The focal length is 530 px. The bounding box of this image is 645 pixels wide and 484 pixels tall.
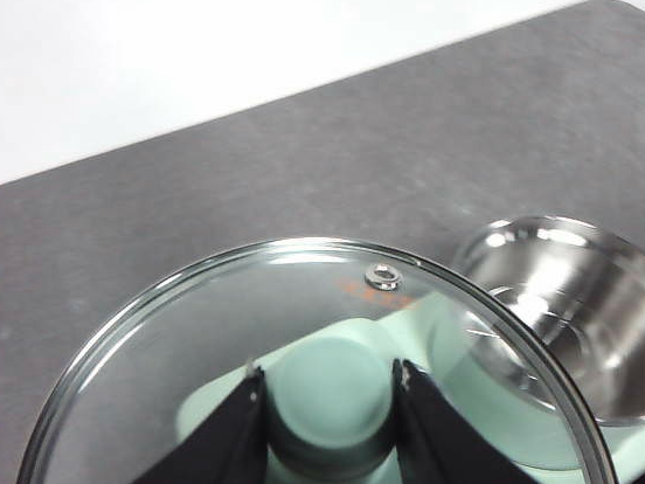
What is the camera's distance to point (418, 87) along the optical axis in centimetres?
72.8

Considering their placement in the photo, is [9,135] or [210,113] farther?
[210,113]

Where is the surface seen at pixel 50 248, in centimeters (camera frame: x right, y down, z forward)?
(-27.2, 0.7, 53.9)

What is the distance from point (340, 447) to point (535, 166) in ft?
1.968

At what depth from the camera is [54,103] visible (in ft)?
1.834

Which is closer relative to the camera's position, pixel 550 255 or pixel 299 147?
pixel 550 255

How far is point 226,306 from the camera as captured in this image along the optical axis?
0.592ft

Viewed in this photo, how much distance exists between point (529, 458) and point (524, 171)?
0.516 m

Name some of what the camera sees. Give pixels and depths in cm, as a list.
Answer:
- lid (310,384): 11.0 cm

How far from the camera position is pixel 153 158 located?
24.72 inches

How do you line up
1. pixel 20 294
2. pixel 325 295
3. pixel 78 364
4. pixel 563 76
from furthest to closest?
pixel 563 76
pixel 20 294
pixel 325 295
pixel 78 364

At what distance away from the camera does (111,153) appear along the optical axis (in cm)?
63.1

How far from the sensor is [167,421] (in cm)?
16.5

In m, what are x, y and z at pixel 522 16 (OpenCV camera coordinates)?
(0.314, -0.353, 0.840)

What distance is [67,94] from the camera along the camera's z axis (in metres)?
0.558

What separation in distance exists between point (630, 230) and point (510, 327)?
1.574ft

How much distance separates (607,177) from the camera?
24.50 inches

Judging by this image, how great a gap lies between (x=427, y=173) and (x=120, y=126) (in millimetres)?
357
